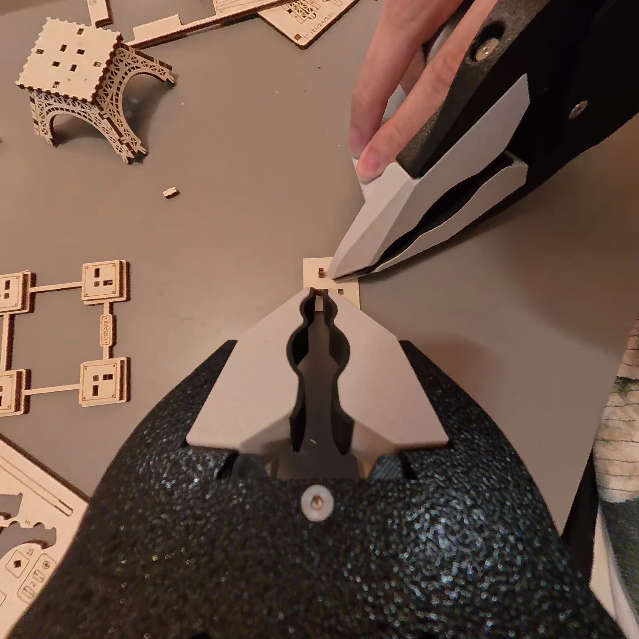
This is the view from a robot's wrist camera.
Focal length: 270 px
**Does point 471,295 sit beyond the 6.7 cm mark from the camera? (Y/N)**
Y

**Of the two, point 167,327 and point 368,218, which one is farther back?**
point 167,327

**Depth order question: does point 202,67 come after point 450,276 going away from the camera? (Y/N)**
Y

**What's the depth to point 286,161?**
about 17.2 cm

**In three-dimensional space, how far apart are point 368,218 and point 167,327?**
about 12.8 cm

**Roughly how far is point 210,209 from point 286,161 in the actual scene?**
about 5.7 cm

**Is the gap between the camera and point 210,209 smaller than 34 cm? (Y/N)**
Y

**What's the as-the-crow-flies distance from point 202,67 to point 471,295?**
about 23.3 cm

